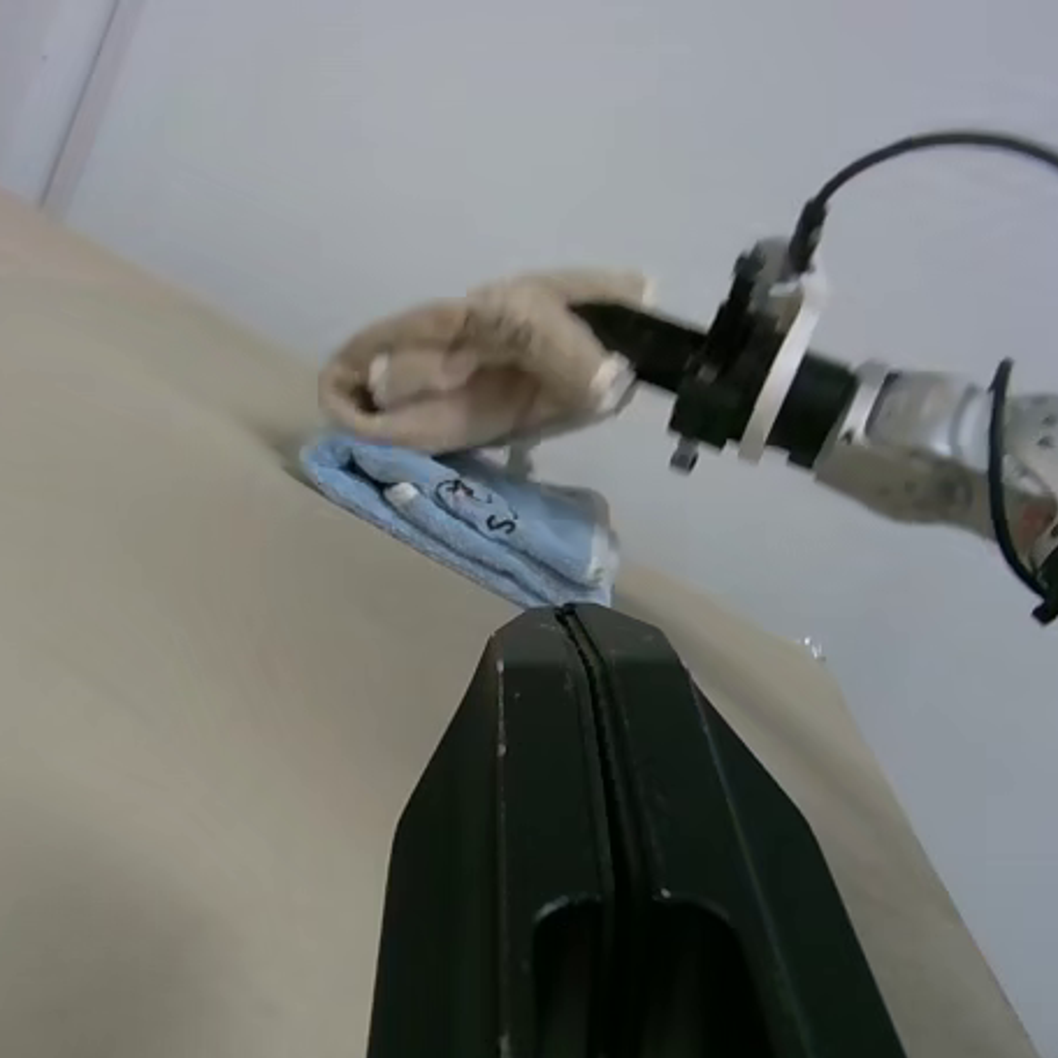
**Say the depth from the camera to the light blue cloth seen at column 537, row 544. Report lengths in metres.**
0.415 metres, roughly.

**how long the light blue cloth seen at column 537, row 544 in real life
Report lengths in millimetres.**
155 millimetres.

